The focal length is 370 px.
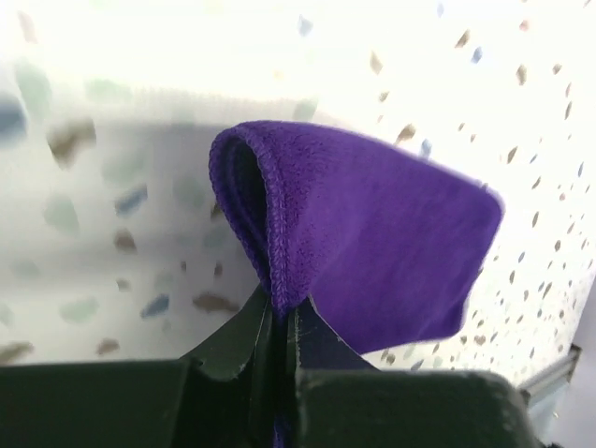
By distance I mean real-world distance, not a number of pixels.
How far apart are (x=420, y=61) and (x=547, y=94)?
0.19 meters

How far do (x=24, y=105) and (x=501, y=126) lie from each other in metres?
0.34

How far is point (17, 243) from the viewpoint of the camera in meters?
0.15

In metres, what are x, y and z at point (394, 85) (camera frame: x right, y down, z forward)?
(0.063, -0.090, 0.235)

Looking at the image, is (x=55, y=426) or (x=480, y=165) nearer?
(x=55, y=426)

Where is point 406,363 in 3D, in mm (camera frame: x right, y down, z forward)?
(103, 132, 341)

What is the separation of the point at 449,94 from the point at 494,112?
0.07 meters

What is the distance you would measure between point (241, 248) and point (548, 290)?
48.5 centimetres

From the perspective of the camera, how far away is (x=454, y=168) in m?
0.30

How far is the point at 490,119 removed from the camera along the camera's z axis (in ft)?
1.00

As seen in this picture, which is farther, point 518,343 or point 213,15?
point 518,343

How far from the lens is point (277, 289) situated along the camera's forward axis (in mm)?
114

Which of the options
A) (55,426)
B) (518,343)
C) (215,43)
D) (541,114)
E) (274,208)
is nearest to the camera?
(55,426)

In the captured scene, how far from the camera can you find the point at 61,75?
0.14m

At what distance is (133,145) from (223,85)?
0.05m

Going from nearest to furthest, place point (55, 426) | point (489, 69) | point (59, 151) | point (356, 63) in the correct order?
1. point (55, 426)
2. point (59, 151)
3. point (356, 63)
4. point (489, 69)

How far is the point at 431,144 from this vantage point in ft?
0.89

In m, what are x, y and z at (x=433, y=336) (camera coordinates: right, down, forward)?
(0.120, 0.099, 0.319)

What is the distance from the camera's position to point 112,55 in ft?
0.49

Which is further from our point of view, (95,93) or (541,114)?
(541,114)

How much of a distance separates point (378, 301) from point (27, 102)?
21.8cm

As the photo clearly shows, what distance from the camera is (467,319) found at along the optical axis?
15.14 inches

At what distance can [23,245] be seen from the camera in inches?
5.91
